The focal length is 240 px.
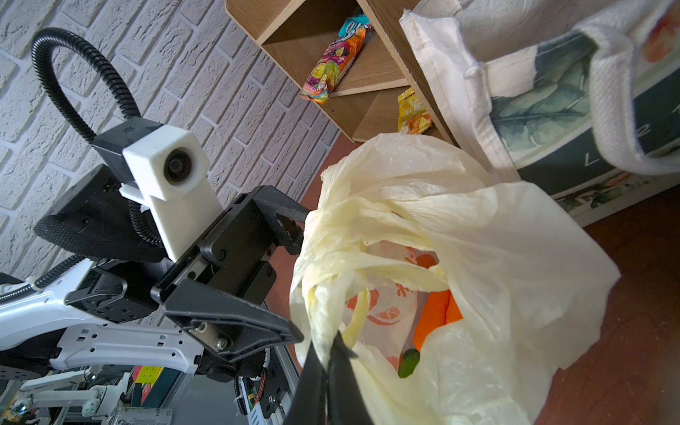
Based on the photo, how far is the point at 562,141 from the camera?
181mm

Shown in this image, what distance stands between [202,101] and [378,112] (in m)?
0.452

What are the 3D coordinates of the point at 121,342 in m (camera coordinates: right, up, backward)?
(-0.323, -0.201, -0.378)

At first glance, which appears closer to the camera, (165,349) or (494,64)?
(494,64)

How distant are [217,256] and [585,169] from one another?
0.982ft

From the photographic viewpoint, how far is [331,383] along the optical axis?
0.067 metres

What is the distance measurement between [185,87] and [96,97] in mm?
176

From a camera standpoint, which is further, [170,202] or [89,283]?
[89,283]

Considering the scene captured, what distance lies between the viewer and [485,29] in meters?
0.221

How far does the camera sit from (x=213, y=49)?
599 mm

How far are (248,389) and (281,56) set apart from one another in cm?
67.4

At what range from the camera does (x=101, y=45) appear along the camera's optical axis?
0.500 metres

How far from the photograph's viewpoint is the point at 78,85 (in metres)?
0.497

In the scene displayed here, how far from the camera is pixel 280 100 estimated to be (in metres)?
0.711

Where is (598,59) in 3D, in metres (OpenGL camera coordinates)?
(0.135, 0.068, -0.118)

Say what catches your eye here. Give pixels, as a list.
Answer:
- twisted handle strand (316, 312)

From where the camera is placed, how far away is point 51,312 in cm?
24.6

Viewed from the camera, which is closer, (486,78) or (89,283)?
(486,78)
